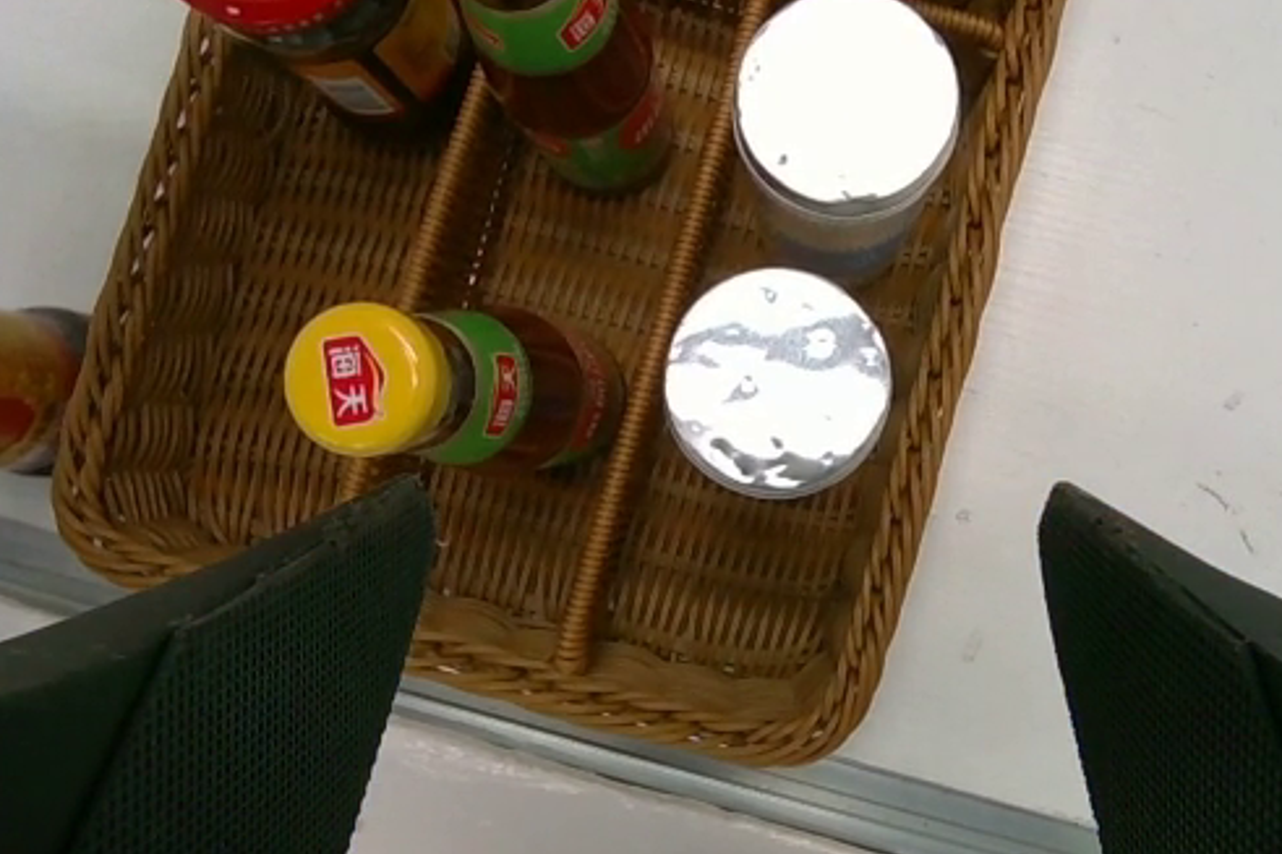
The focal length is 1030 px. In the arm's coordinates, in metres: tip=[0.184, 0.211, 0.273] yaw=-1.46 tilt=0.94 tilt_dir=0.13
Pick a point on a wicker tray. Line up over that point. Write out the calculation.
Wicker tray: at (633, 599)
Spot straight below the gripper: (757, 483)
Gap right in the picture ≈ -0.054 m
Gap up in the picture ≈ -0.051 m
Picture right, in the arm's axes = (cos(yaw), sin(yaw)) = (cos(-1.46), sin(-1.46)) = (0.111, -0.994)
Picture up, in the arm's axes = (-sin(yaw), cos(yaw)) = (0.994, 0.111)
Move = gap right * picture right + gap up * picture up = -0.054 * (0.111, -0.994) + (-0.051) * (0.994, 0.111) = (-0.057, 0.048) m
New position = tip + move = (0.184, 0.211) + (-0.057, 0.048) = (0.127, 0.259) m
Length of the move = sqrt((-0.057)^2 + 0.048^2) = 0.075 m
Lined up to begin with (within 0.02 m)? 0.075 >= 0.02, so no
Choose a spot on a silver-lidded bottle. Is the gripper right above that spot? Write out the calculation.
Silver-lidded bottle: at (779, 372)
Spot straight below the gripper: (757, 483)
Gap right in the picture ≈ 0.005 m
Gap up in the picture ≈ 0.028 m
Picture right, in the arm's axes = (cos(yaw), sin(yaw)) = (cos(-1.46), sin(-1.46)) = (0.111, -0.994)
Picture up, in the arm's axes = (-sin(yaw), cos(yaw)) = (0.994, 0.111)
Move = gap right * picture right + gap up * picture up = 0.005 * (0.111, -0.994) + 0.028 * (0.994, 0.111) = (0.028, -0.002) m
New position = tip + move = (0.184, 0.211) + (0.028, -0.002) = (0.212, 0.209) m
Length of the move = sqrt(0.028^2 + (-0.002)^2) = 0.028 m
Lined up (within 0.02 m)? 0.028 >= 0.02, so no
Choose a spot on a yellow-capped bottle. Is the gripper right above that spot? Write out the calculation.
Yellow-capped bottle: at (505, 390)
Spot straight below the gripper: (757, 483)
Gap right in the picture ≈ -0.066 m
Gap up in the picture ≈ 0.022 m
Picture right, in the arm's axes = (cos(yaw), sin(yaw)) = (cos(-1.46), sin(-1.46)) = (0.111, -0.994)
Picture up, in the arm's axes = (-sin(yaw), cos(yaw)) = (0.994, 0.111)
Move = gap right * picture right + gap up * picture up = -0.066 * (0.111, -0.994) + 0.022 * (0.994, 0.111) = (0.015, 0.068) m
New position = tip + move = (0.184, 0.211) + (0.015, 0.068) = (0.199, 0.279) m
Length of the move = sqrt(0.015^2 + 0.068^2) = 0.070 m
Lined up (within 0.02 m)? 0.070 >= 0.02, so no
